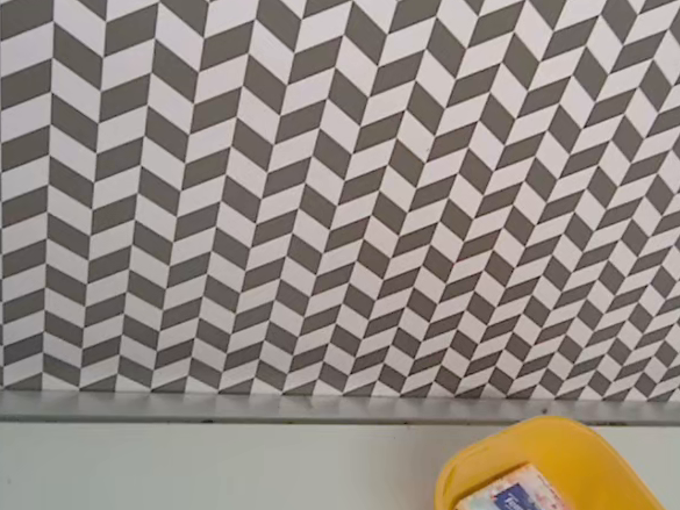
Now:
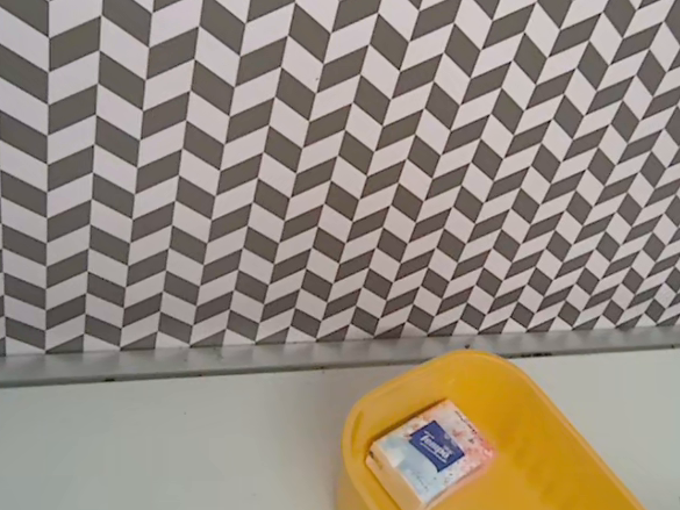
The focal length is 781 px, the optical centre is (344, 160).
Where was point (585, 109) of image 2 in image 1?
[677, 190]
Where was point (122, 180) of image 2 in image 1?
[240, 236]
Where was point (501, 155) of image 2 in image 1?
[593, 229]
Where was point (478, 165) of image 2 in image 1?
[570, 238]
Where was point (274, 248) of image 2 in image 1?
[371, 306]
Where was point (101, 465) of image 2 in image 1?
[202, 505]
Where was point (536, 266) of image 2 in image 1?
[618, 338]
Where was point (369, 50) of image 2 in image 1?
[477, 127]
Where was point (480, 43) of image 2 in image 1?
[582, 124]
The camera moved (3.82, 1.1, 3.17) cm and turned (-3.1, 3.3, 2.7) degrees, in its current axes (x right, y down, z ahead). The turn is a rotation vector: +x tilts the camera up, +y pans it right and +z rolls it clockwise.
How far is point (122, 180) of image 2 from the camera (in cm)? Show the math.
In image 1: (240, 236)
Lens distortion: small
Corrected for the turn = (240, 236) rotated by (3.1, -3.3, -2.7) degrees = (197, 200)
Disparity in x = 197 - 122 = 75 px
Pixels from centre = 197 - 344 = -147 px
Depth = (focal length · move right - pixels from centre · move ahead) / disparity = (781 · 3.82 - (-147) · 3.17) / 75 = (2983.42 - (-465.99)) / 75 = 3449.41 / 75 = 46.0 cm
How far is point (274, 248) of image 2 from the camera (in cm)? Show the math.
In image 1: (371, 306)
Lens distortion: small, but non-square pixels can throw off triangulation
Estimated depth ≈ 53.5 cm
